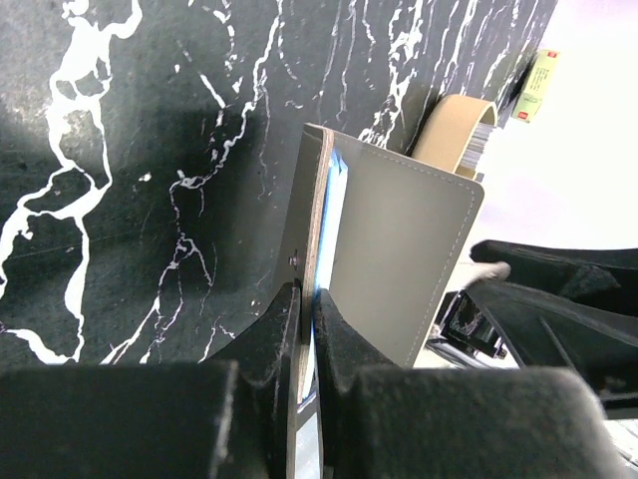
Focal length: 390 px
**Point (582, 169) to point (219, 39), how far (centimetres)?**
about 73.2 centimeters

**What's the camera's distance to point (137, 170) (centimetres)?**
about 13.6 centimeters

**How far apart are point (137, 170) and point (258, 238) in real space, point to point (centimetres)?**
about 8.8 centimeters

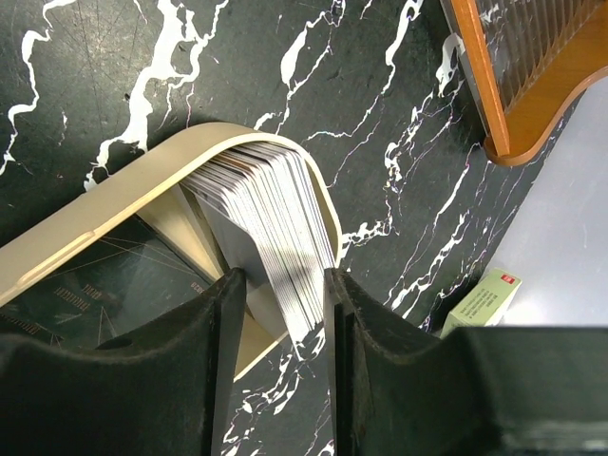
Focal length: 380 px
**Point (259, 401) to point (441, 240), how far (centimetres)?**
about 20.5 centimeters

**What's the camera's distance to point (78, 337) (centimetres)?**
about 16.8 centimeters

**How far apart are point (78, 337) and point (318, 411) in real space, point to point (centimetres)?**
about 21.8 centimeters

